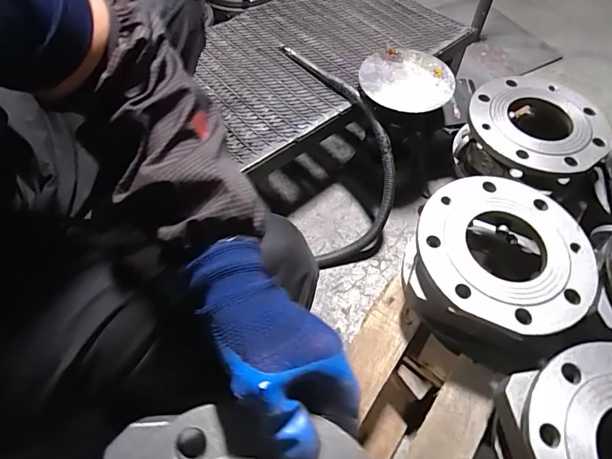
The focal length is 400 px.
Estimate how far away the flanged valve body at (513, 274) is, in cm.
54.2
